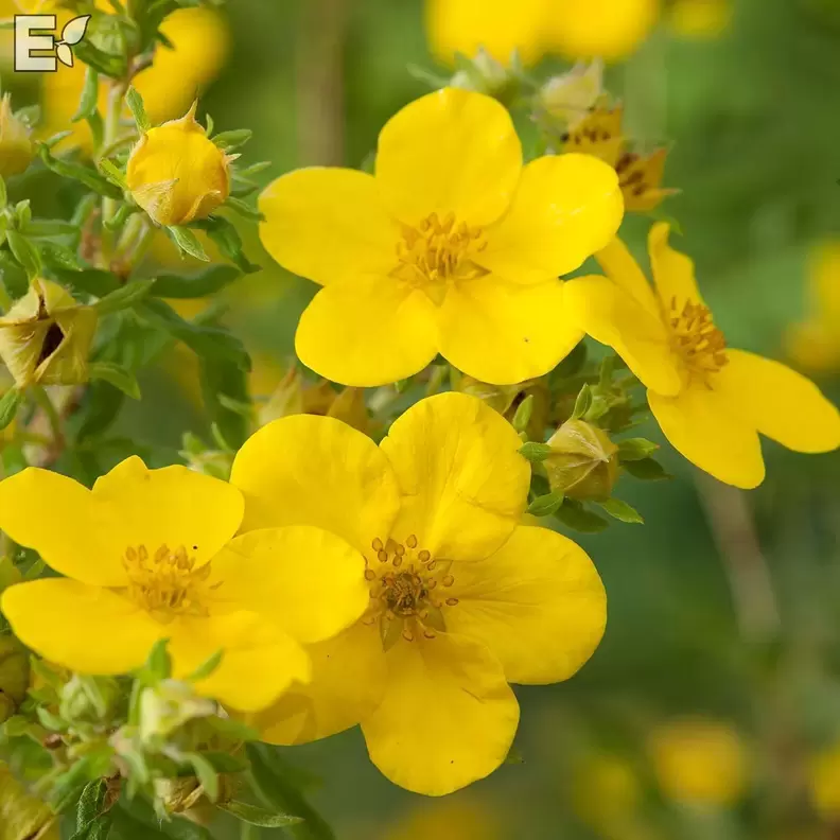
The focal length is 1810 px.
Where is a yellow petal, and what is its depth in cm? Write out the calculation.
Pixel: (317, 478)
Edge pixels: (237, 457), (398, 502)
Size in pixels = √((398 − 237)² + (502 − 457)²) = 167 px
Actual size ≈ 1.3 cm
Distance = focal length × actual size / size in pixels = 1810 × 1.3 / 167 = 14.1 cm
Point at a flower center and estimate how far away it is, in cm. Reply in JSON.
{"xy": [406, 591], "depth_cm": 14.4}
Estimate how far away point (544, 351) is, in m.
0.151
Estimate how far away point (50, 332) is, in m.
0.146
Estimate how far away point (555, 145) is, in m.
0.171
